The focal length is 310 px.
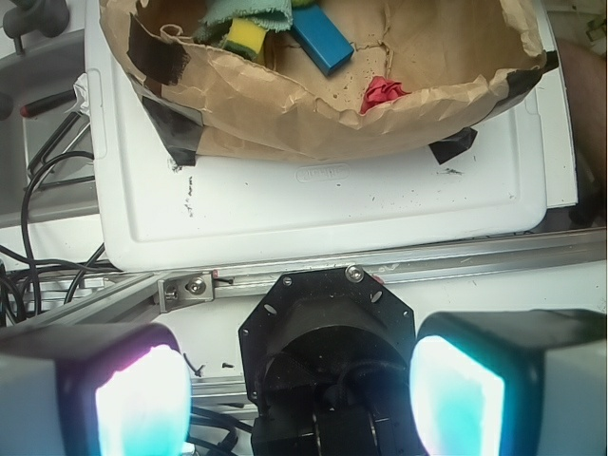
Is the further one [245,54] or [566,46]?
[566,46]

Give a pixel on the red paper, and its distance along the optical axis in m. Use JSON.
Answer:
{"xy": [382, 92], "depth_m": 0.244}

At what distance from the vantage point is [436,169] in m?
0.287

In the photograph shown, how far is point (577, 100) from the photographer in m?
0.282

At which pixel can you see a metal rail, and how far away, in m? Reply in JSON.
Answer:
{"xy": [256, 283], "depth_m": 0.305}

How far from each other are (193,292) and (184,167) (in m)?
0.122

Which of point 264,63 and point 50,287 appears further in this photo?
point 50,287

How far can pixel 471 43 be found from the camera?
0.254 metres

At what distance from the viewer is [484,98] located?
0.159 metres

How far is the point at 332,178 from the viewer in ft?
0.963

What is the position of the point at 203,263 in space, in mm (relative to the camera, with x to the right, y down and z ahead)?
(-83, 31, 305)

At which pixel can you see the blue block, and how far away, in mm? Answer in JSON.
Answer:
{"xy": [323, 41], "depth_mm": 266}

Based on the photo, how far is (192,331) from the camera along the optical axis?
0.313 meters

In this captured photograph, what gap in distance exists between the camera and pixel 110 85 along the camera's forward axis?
11.95 inches

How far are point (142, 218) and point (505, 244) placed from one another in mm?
354

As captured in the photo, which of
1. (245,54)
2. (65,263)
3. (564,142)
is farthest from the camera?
(65,263)

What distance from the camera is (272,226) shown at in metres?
0.301

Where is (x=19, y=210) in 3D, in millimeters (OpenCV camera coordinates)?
(-331, -26, 359)

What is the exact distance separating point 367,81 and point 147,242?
0.856 ft

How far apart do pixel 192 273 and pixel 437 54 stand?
307mm
